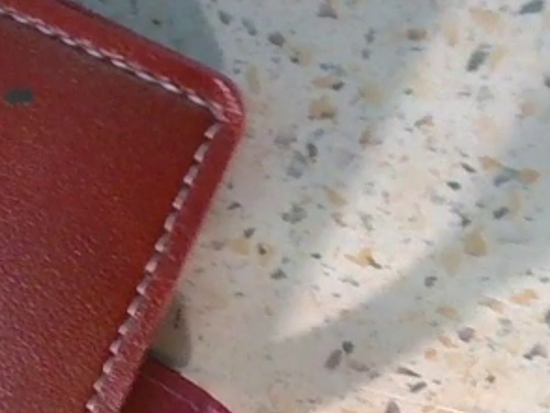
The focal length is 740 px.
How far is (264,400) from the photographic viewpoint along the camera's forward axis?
103 mm

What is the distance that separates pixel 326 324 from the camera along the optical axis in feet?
0.327

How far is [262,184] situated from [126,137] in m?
0.022

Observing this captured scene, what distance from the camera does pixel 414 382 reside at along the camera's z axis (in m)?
0.099

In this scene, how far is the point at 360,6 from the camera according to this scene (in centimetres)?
9.2

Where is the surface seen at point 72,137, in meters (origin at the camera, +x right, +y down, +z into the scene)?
(-0.023, -0.008, 0.083)

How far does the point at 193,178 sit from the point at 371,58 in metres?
0.027

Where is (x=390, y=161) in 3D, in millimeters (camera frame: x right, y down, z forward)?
(15, -6, 94)

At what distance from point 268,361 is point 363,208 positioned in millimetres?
26

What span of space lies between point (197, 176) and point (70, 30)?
2.1cm

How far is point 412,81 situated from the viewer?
9.2 cm

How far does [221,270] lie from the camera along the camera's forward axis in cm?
10.1

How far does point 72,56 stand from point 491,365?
0.214 ft

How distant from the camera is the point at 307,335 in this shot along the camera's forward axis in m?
0.100

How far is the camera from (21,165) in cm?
8.4

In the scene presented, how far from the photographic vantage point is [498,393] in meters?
0.097

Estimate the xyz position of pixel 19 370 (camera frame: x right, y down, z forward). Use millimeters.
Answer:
(-32, 20, 88)

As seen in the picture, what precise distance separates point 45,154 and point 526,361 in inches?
2.60
